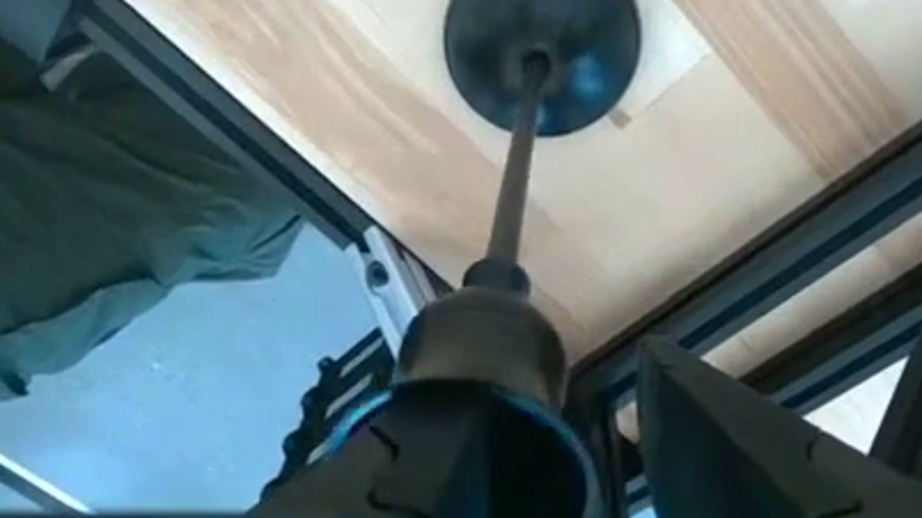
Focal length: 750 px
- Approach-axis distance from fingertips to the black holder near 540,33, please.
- About 15.7 cm along the axis.
